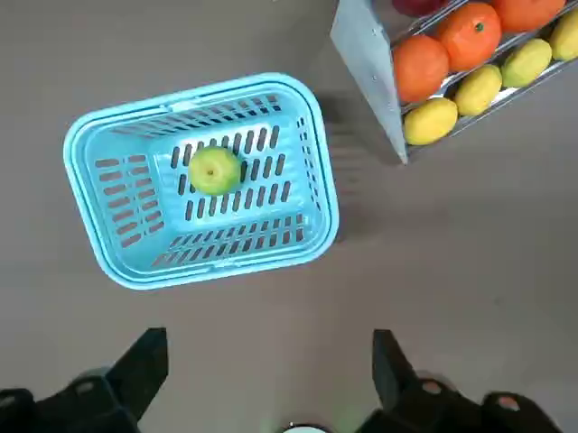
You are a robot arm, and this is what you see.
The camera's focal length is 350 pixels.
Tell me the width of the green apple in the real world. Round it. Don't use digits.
Eight centimetres.
